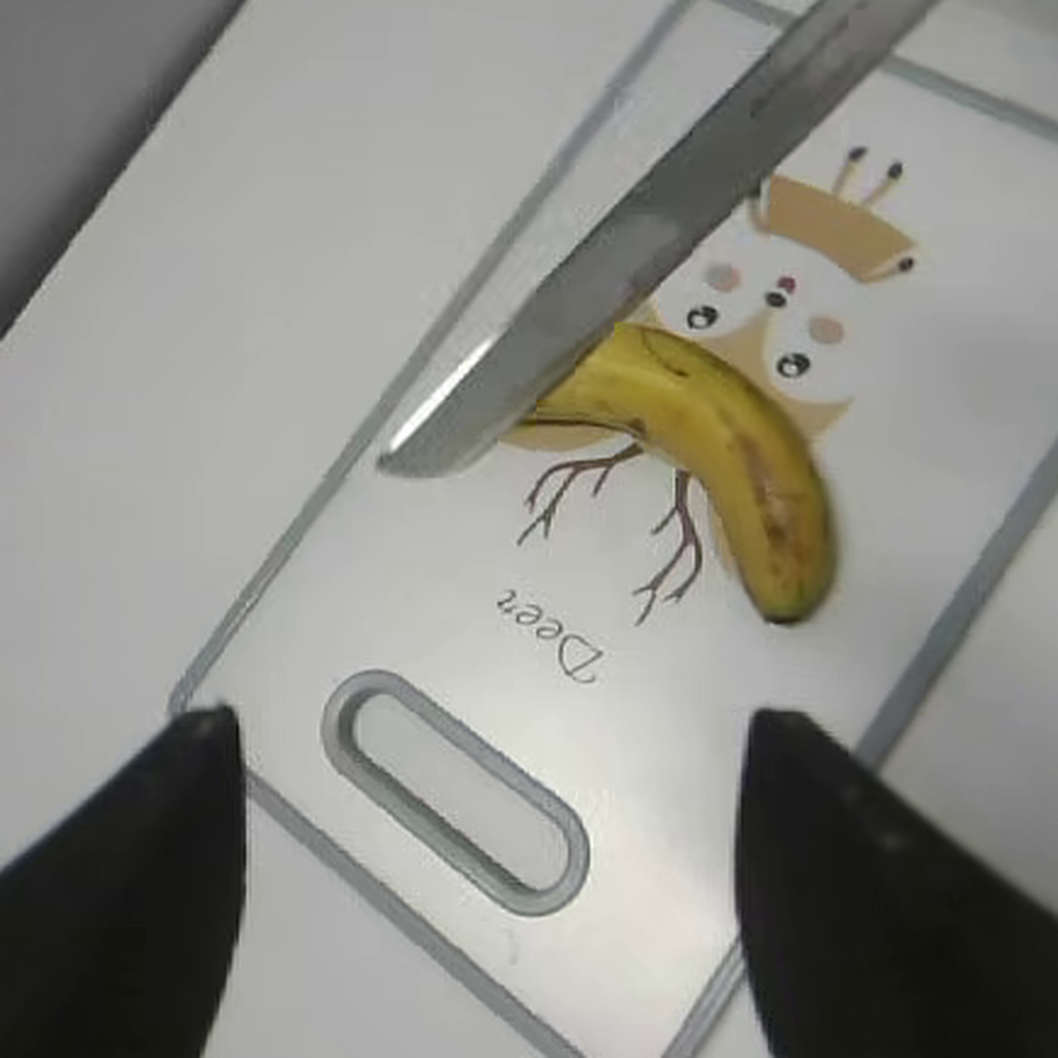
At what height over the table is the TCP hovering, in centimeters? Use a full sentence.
To bring its tips level with the table, the hand must descend 29.7 centimeters.
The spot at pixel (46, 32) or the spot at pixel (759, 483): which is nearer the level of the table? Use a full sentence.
Of the spot at pixel (46, 32) and the spot at pixel (759, 483), the spot at pixel (759, 483) is lower.
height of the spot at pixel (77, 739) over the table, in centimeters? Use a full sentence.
Relative to the table, the height of the spot at pixel (77, 739) is 0.0 centimeters.
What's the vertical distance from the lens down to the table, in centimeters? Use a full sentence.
The camera is 41.6 centimeters above the table.
